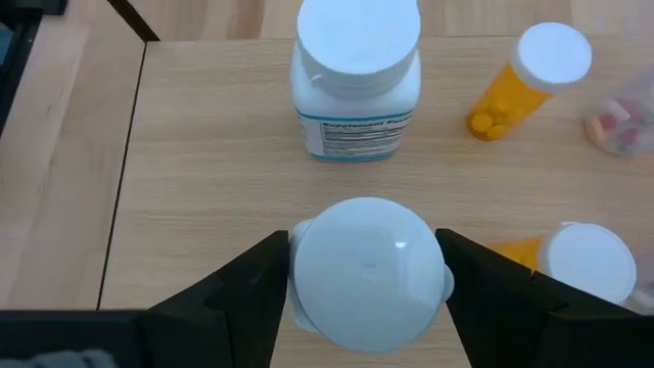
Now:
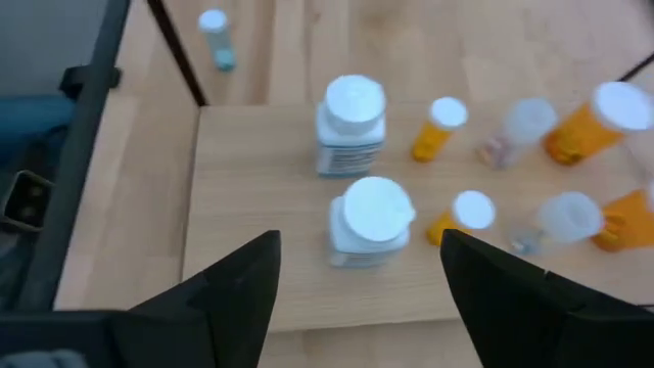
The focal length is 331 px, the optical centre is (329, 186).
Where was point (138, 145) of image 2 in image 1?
[84, 96]
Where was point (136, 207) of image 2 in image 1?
[77, 182]
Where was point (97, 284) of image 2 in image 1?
[24, 284]
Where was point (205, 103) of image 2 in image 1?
[154, 38]
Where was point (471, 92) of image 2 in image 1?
[577, 18]
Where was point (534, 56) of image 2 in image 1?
out of view
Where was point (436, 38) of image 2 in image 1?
out of view
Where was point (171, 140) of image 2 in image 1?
[126, 90]
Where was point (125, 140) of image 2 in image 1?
[68, 89]
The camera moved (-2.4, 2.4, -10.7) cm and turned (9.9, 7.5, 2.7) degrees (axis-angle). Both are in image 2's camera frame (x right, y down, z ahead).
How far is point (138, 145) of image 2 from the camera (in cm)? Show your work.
In image 1: (84, 96)
Lens distortion: small
With the camera's turn undone = (84, 96) rotated by (-9.9, -7.5, -2.7) degrees = (15, 162)
Parallax in x = 15 - 138 = -123 px
Pixels from centre = 15 - 329 = -314 px
Depth = (focal length · move right - pixels from centre · move ahead) / parallax = (331 · (-2.4) - (-314) · (-10.7)) / (-123) = (-794.4 - 3359.8) / (-123) = -4154.2 / (-123) = 33.8 cm
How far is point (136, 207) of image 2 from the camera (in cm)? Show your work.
In image 1: (77, 182)
Lens distortion: small
With the camera's turn undone = (77, 182) rotated by (-9.9, -7.5, -2.7) degrees = (-3, 258)
Parallax in x = -3 - 136 = -139 px
Pixels from centre = -3 - 329 = -332 px
Depth = (focal length · move right - pixels from centre · move ahead) / parallax = (331 · (-2.4) - (-332) · (-10.7)) / (-139) = (-794.4 - 3552.4) / (-139) = -4346.8 / (-139) = 31.3 cm
